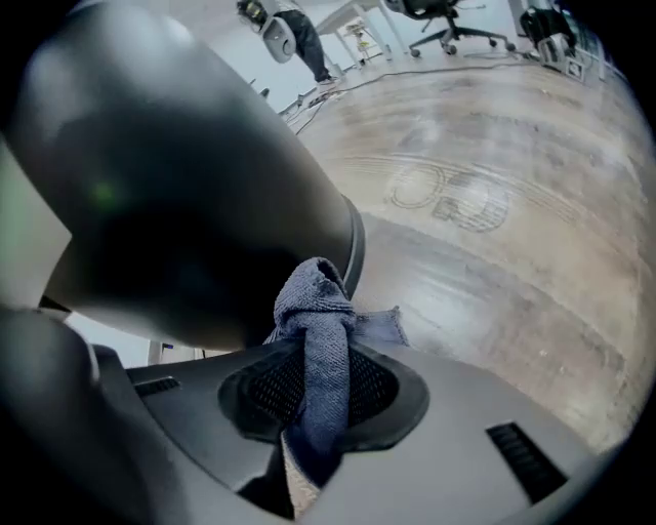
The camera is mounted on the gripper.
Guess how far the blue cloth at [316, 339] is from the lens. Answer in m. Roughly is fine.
about 0.08 m
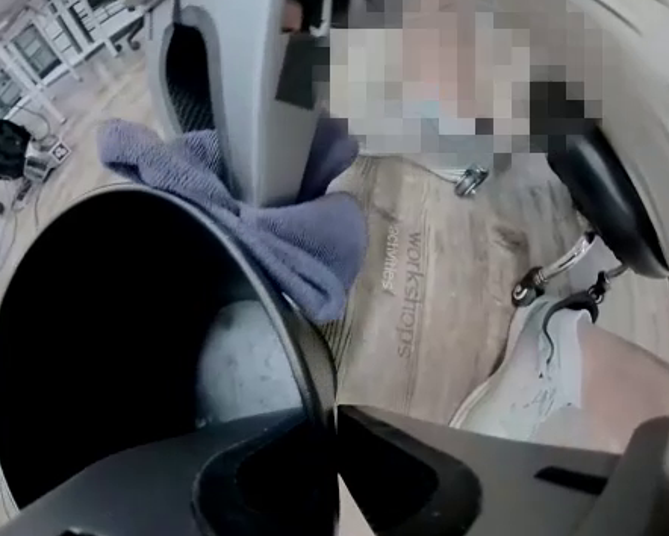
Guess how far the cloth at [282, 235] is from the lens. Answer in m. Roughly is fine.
about 0.09 m
